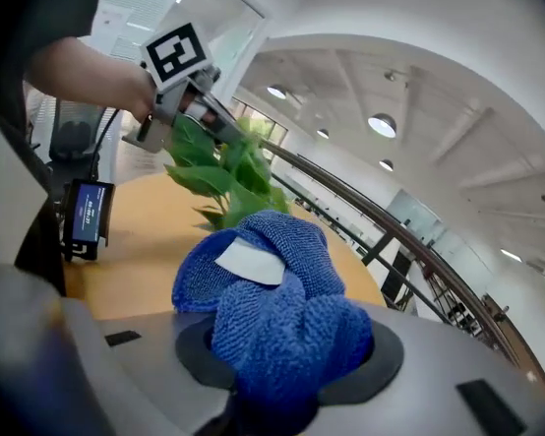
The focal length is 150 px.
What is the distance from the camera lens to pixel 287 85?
381.5 cm

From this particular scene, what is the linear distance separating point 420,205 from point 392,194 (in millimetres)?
1349

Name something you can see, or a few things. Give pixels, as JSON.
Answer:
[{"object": "white label", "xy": [250, 261]}]

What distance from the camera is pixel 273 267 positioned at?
82 millimetres

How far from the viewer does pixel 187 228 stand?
350mm

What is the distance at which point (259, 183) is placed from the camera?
205 mm

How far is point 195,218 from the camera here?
389mm

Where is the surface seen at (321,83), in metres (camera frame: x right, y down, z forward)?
(1.336, -4.067, 3.404)

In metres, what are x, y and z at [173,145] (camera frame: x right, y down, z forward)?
(-0.128, -0.092, 0.164)

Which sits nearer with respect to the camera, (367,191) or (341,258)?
(341,258)

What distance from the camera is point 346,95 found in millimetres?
3434

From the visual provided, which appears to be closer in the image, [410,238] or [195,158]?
[195,158]

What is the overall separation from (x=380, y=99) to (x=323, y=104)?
86.88 inches

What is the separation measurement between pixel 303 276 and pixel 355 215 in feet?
22.273

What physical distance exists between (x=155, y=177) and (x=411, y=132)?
5.899 meters

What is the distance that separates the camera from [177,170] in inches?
5.71

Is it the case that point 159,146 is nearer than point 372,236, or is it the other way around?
point 159,146

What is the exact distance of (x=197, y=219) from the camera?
15.30 inches
